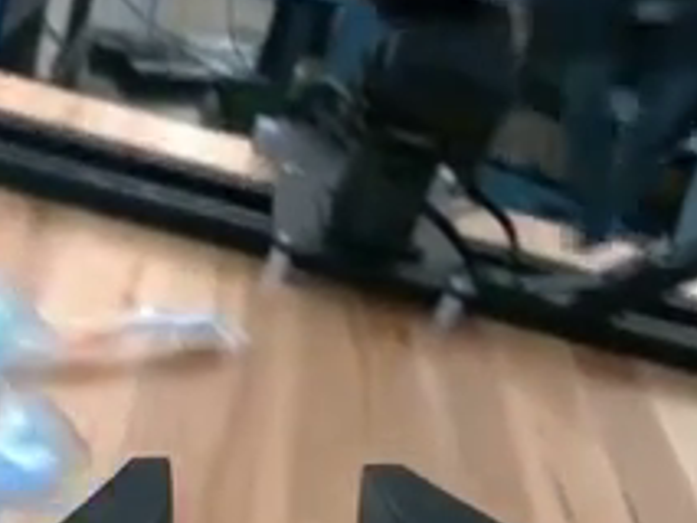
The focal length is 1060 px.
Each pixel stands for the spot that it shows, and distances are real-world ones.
pixel [508, 348] to pixel [472, 165] dist - 4.4 inches
pixel [633, 171] to pixel [152, 191] dist - 15.2 inches
pixel [639, 181] to pixel [368, 387] dist - 10.5 inches
measured depth of pixel [639, 181] - 13.2 inches
camera depth of pixel [472, 165] - 25.8 inches
